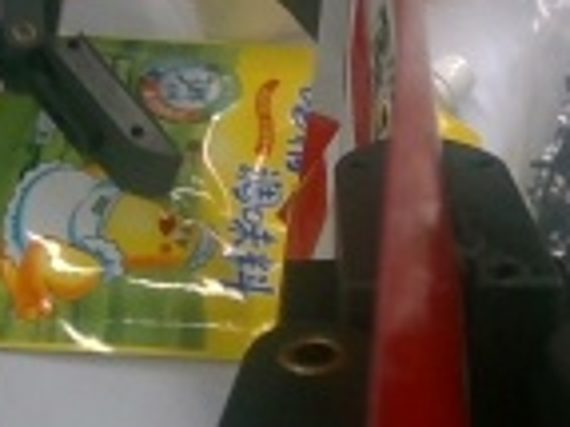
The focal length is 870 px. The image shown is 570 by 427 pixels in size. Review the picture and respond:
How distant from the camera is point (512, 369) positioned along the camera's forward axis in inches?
2.96

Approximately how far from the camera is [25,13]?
211 millimetres

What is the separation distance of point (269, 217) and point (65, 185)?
0.077m

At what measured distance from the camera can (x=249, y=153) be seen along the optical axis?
1.130 ft

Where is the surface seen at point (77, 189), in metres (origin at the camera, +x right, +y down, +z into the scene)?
(-0.076, -0.009, 0.328)

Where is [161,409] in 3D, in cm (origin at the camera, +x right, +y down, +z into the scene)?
(-4.1, 6.5, 30.2)

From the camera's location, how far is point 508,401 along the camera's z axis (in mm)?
75

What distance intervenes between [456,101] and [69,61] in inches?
7.98

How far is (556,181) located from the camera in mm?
328

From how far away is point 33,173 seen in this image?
13.07 inches

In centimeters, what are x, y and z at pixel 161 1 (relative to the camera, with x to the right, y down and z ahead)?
(-5.9, -10.3, 41.8)

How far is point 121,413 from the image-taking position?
0.989 feet

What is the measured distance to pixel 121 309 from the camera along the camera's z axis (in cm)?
31.0

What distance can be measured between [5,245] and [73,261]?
2.7cm

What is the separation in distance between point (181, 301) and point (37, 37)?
0.127 meters

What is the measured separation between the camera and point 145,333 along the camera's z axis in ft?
1.010
